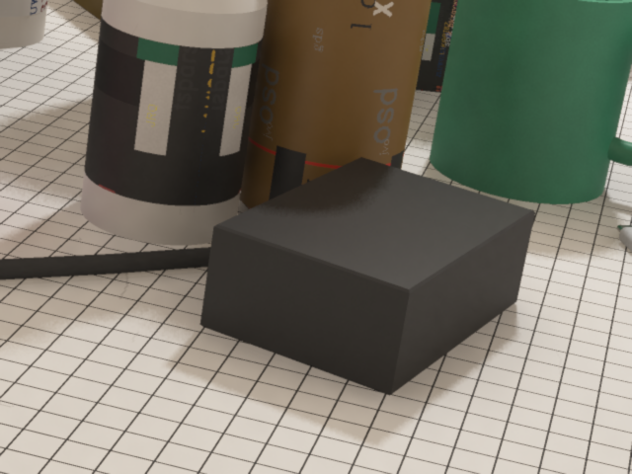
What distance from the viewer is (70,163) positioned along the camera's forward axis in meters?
0.699

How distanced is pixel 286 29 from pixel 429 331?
13.7 cm

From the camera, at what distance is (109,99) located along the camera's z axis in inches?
24.61

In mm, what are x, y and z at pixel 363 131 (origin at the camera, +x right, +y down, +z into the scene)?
(17, -38, 645)

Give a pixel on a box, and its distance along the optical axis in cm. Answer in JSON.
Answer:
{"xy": [365, 272], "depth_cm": 54.3}

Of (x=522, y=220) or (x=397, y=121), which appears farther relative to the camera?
(x=397, y=121)

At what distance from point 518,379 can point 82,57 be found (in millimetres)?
342

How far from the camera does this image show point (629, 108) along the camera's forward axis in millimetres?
901

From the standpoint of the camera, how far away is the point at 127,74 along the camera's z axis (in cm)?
61.7

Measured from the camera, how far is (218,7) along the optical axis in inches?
23.94

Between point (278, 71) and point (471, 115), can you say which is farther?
point (471, 115)

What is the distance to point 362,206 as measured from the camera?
59.7 centimetres

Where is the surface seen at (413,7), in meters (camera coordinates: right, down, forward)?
(0.034, -0.081, 0.637)

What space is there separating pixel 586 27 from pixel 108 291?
0.781ft

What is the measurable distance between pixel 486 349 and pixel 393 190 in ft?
0.216

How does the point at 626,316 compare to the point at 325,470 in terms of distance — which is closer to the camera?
the point at 325,470

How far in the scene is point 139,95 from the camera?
2.024 feet

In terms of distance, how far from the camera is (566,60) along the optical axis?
71.8 centimetres
